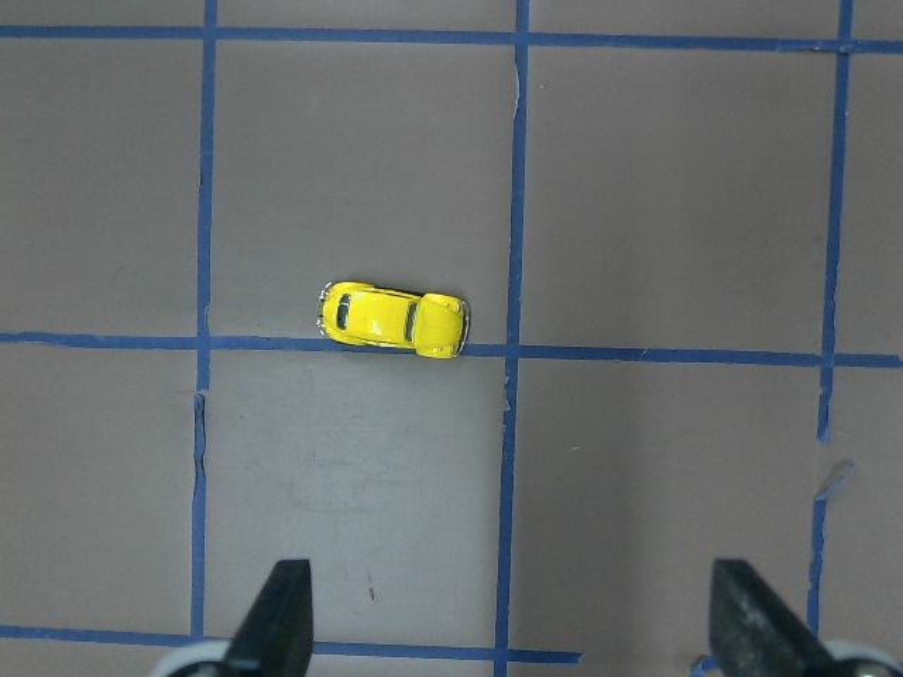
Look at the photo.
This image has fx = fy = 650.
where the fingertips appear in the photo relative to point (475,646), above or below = above
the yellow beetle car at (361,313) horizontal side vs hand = left
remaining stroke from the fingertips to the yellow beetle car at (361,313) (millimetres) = 318
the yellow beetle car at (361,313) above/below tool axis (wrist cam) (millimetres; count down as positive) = -41
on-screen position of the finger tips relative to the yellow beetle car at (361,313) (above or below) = below
